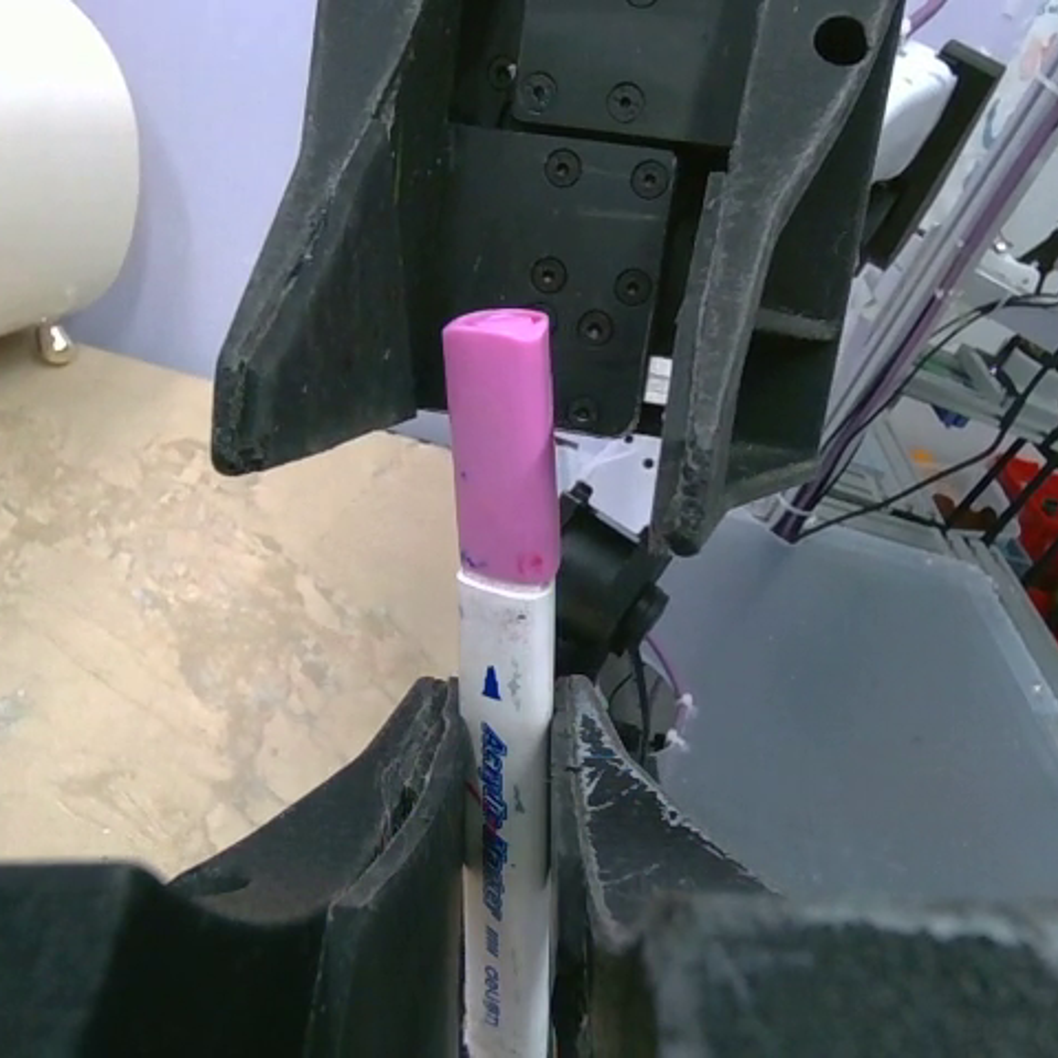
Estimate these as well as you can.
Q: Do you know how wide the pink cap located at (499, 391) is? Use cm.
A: The pink cap located at (499, 391) has a width of 1.1 cm.
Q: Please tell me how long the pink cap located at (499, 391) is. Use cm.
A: The longest visible dimension of the pink cap located at (499, 391) is 3.1 cm.
